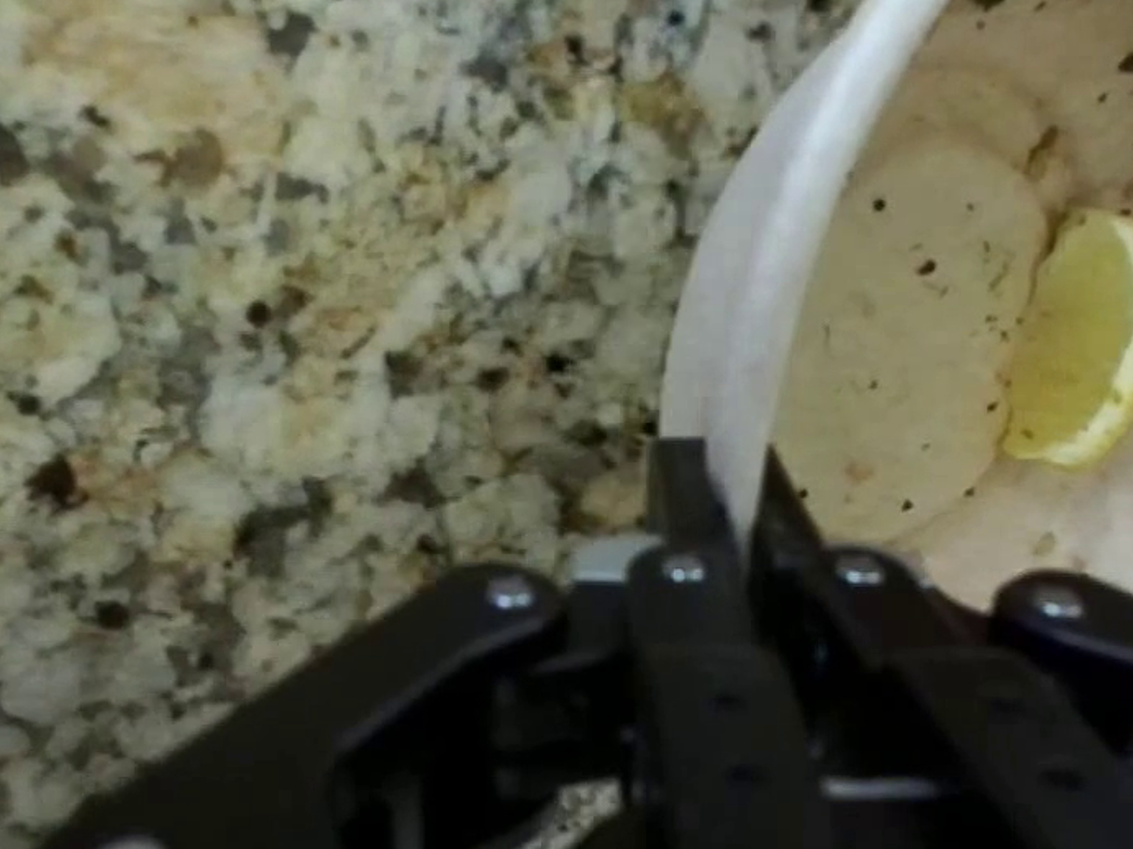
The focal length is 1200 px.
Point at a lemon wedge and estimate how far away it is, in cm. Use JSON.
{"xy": [1089, 343], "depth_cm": 24.7}
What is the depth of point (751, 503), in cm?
15.4
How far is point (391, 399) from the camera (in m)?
0.238
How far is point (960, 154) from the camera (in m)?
0.234
